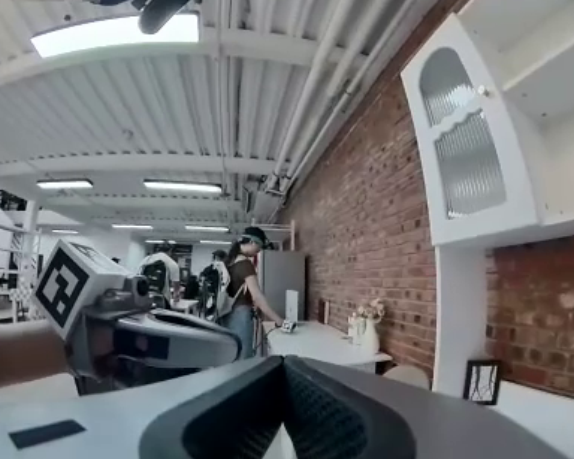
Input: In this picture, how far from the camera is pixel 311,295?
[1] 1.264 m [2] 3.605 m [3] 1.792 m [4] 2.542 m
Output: [4]
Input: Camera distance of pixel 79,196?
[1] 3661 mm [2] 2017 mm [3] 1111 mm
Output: [1]
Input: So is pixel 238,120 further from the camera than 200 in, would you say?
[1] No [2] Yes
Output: [1]
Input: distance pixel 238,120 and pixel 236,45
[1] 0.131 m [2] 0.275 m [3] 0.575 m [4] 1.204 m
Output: [4]
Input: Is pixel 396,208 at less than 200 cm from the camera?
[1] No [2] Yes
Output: [2]
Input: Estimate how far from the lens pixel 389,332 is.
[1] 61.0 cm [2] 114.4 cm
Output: [2]
